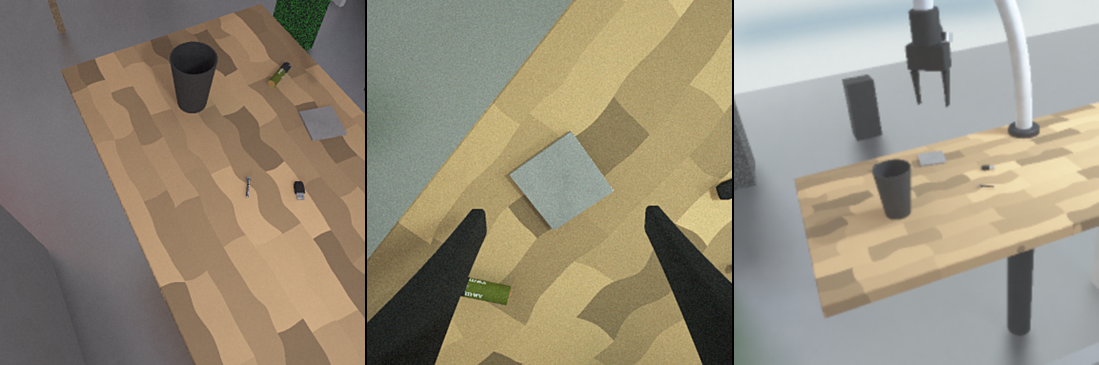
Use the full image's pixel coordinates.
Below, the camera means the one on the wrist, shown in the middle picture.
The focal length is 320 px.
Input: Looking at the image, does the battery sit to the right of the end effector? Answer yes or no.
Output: no
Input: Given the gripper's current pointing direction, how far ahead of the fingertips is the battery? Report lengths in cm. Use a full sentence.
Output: The battery lies ahead of the gripper tips, along the gripper axis, by 12.5cm.
